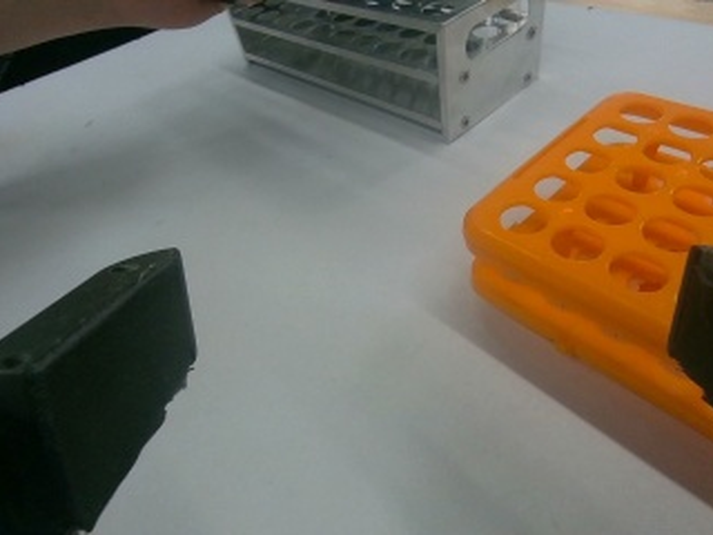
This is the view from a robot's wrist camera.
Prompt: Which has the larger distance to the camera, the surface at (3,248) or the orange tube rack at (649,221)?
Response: The surface at (3,248), it's more distant.

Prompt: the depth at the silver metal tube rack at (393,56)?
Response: Maybe 30.7 centimeters.

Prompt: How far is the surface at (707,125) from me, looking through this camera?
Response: It's roughly 19.6 centimeters from the lens.

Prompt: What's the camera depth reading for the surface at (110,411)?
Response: The surface at (110,411) sits about 6.9 centimeters away.

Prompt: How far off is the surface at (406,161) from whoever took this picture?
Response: Its depth is about 30.1 centimeters.

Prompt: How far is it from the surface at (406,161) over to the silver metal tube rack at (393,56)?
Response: My estimate is 6.9 centimeters.

